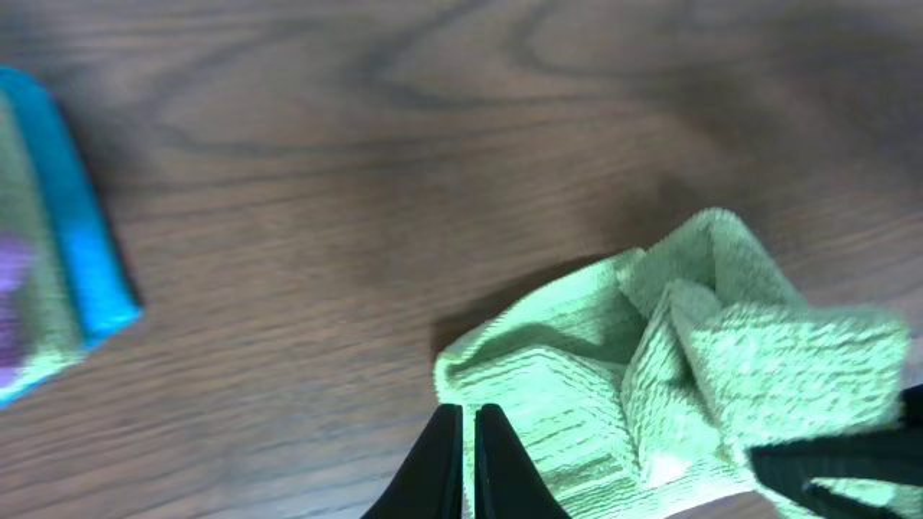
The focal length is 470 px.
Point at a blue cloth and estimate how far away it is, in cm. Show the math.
Position in the image: (104, 296)
Edge pixels: (32, 79), (113, 333)
Size in pixels = √((113 - 32)² + (333 - 79)²) = 267 px
True size ≈ 12.4 cm
Distance from the camera = focal length × true size / size in pixels = 470 × 12.4 / 267 = 21.8 cm
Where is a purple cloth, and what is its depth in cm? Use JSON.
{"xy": [15, 250], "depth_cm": 14.7}
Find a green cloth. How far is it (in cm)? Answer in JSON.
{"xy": [665, 362], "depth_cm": 17.8}
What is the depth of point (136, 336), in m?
0.22
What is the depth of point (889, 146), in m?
0.29
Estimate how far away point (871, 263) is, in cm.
27.7
